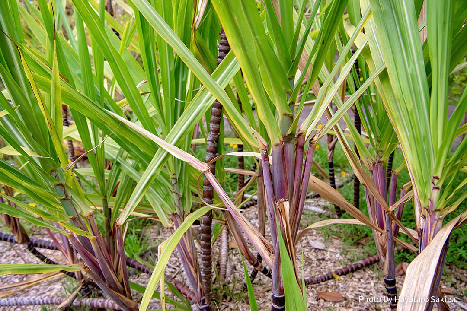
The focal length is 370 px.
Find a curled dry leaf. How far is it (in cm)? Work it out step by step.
Position in the image: (331, 296)
Opposite edges: (316, 293), (343, 298)
Apparent span = √((343 - 316)² + (298 - 293)²) = 27 px
True span ≈ 8.0 cm
Distance from the camera = focal length × true span / apparent span = 370 × 8.0 / 27 = 109.6 cm
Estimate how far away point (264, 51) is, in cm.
54.4
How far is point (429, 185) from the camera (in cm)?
58.3
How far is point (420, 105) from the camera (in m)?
0.565
